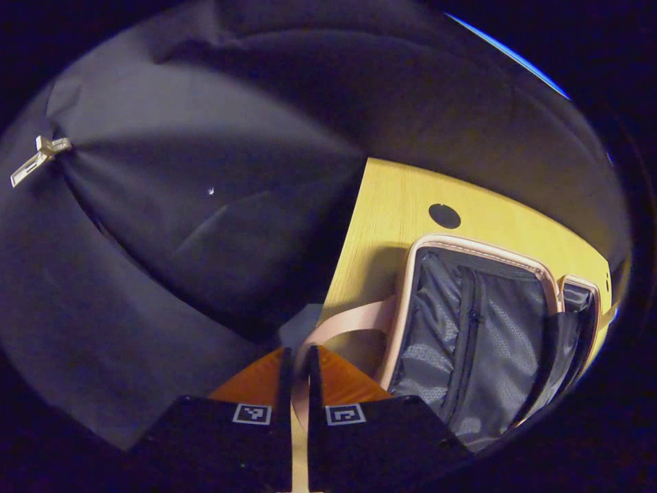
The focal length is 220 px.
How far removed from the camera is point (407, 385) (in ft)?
0.430

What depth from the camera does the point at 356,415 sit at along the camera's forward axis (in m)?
0.061

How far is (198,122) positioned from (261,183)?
0.534ft

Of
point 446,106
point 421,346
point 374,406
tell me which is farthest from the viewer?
point 446,106

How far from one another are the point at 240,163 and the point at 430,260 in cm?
30.1

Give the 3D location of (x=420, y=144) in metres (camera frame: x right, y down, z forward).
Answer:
(0.164, -0.199, 0.323)

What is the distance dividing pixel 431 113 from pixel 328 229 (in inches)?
14.06

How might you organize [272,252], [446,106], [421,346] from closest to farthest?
1. [421,346]
2. [446,106]
3. [272,252]

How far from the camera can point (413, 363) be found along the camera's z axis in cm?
14.4

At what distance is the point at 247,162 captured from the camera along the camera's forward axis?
0.308 m

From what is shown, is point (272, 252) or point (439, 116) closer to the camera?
point (439, 116)

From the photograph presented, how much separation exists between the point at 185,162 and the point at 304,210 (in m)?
0.255

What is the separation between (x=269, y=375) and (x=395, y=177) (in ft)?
1.311

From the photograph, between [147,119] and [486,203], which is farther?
[486,203]

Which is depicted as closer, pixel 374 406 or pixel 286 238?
pixel 374 406

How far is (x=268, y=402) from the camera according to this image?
69 millimetres

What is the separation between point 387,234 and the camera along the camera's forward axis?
30.8cm

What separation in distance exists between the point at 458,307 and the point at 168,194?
0.392 metres

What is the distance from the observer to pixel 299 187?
0.399 metres

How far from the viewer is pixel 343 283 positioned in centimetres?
26.4

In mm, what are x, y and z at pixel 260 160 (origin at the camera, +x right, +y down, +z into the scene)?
(-105, -157, 318)

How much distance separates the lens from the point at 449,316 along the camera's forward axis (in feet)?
0.557

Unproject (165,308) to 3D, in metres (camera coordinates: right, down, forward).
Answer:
(-0.270, 0.118, 0.283)
